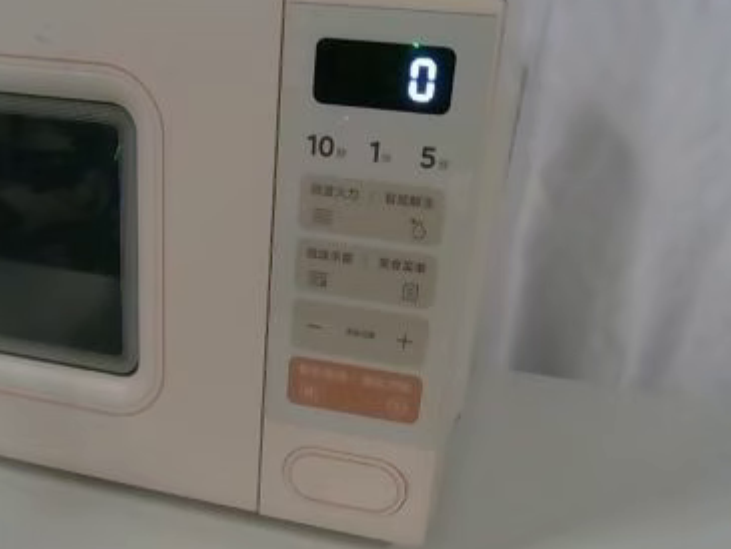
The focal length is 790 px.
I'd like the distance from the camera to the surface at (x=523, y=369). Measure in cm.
67.9 cm or so.
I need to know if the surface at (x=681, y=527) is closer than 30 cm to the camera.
nope
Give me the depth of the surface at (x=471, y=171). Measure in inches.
Close to 12.0 in.
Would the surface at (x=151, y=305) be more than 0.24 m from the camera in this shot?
yep
